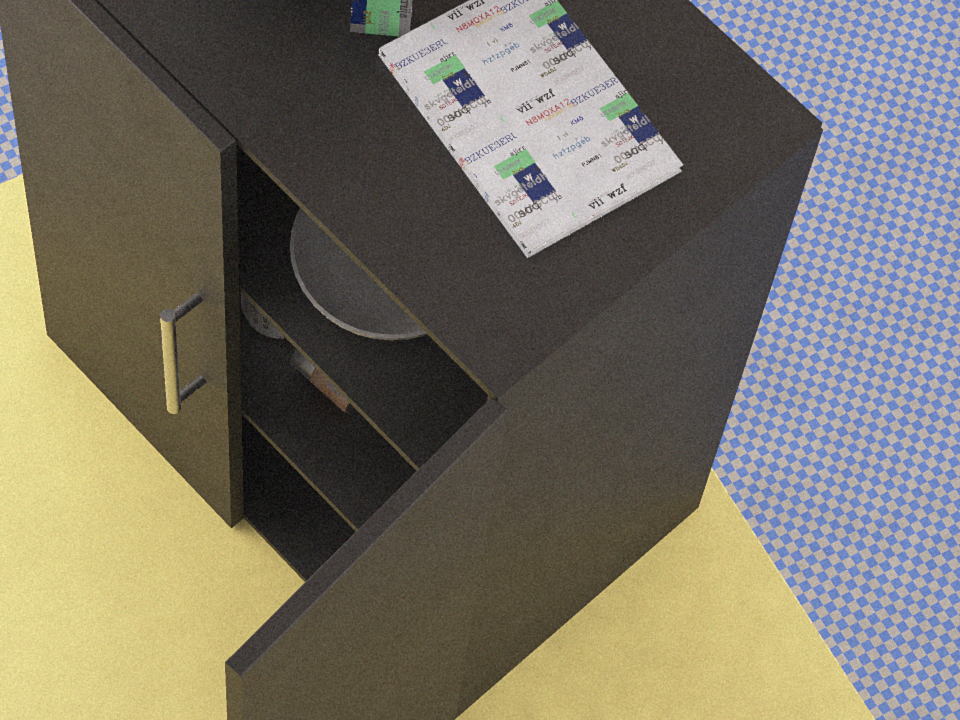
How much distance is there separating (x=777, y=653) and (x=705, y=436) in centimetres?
23.6

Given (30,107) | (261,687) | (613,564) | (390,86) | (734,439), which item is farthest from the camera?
(734,439)

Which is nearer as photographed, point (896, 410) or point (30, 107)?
point (30, 107)

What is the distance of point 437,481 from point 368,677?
26.2cm

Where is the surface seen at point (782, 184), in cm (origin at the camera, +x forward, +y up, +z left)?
(204.3, 11.9, -20.5)

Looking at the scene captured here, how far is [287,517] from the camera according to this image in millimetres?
2568

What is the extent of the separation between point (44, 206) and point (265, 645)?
0.658m

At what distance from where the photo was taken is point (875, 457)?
11.119 ft

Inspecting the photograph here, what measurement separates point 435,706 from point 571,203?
1.793ft

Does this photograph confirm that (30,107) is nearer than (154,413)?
Yes

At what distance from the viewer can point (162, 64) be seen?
2009 mm

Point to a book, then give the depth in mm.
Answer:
[530,115], 1998 mm

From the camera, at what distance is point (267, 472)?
2.585 m

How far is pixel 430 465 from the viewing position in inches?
74.60

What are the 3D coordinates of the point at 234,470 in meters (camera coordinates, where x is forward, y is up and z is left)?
(2.464, -0.090, 0.200)

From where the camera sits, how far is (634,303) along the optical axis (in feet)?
6.525

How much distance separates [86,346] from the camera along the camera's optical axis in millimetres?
2555

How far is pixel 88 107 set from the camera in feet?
7.015
